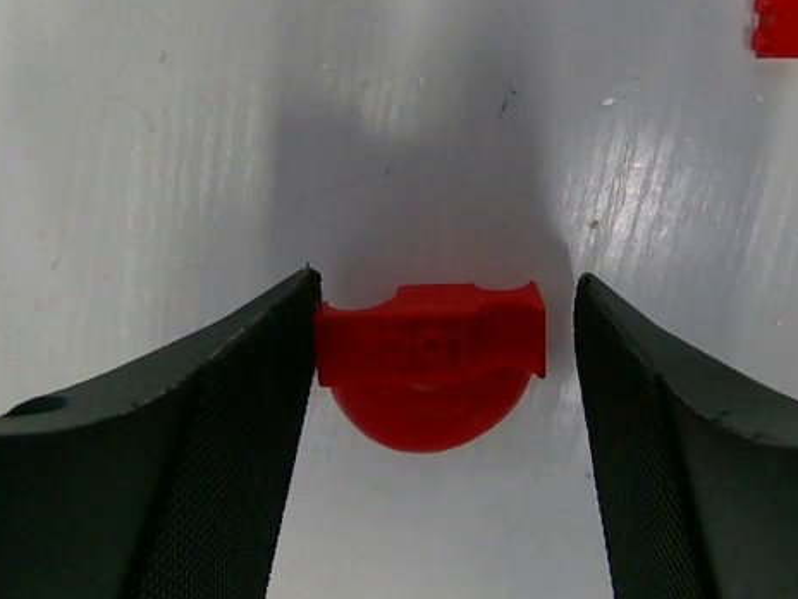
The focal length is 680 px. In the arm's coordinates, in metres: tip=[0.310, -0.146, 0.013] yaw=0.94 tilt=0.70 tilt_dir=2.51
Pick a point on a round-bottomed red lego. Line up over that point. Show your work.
Round-bottomed red lego: pixel (432, 365)
Spot straight below the gripper: (445, 285)
Gap right in the image ≈ -0.002 m
Gap up in the image ≈ -0.015 m
Image right, in the arm's axes = (cos(yaw), sin(yaw)) = (cos(0.94), sin(0.94)) = (0.590, 0.808)
Image up, in the arm's axes = (-sin(yaw), cos(yaw)) = (-0.808, 0.590)
Move = gap right × image right + gap up × image up = -0.002 × (0.590, 0.808) + (-0.015) × (-0.808, 0.590) = (0.011, -0.010) m
Goal = tip + move = (0.310, -0.146) + (0.011, -0.010) = (0.321, -0.156) m
Distance to move = √(0.011² + (-0.010)²) = 0.015 m
Lined up to begin with (within 0.02 m)? 0.015 < 0.02, so yes
